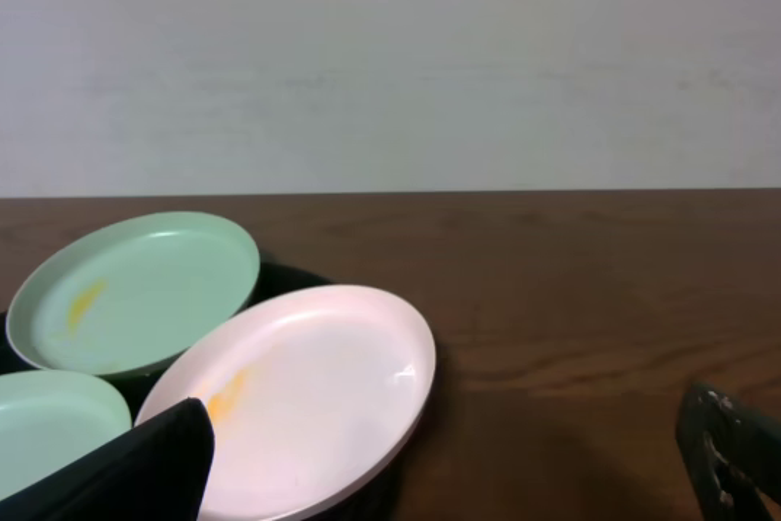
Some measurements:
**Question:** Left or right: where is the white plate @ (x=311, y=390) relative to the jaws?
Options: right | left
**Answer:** left

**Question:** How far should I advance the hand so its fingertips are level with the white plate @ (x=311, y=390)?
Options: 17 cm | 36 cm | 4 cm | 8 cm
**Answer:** 17 cm

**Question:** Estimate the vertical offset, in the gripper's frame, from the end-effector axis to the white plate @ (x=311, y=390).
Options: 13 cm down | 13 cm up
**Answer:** 13 cm down

